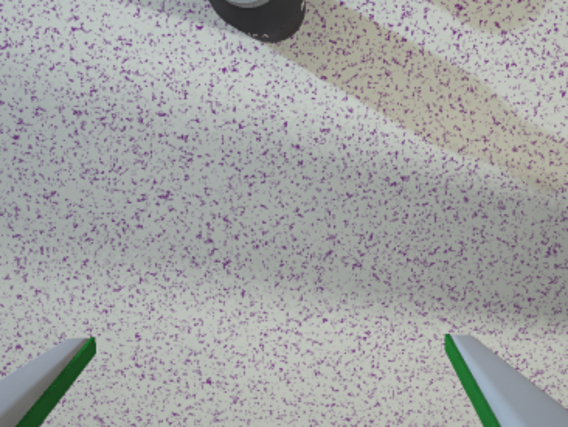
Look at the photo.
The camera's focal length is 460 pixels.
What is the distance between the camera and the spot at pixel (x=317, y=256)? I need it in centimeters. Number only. 33.0
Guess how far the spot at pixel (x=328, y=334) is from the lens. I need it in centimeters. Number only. 34.8
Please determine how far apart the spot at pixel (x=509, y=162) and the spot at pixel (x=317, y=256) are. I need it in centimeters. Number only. 14.9
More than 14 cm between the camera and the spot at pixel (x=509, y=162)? yes
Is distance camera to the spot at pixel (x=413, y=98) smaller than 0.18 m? no
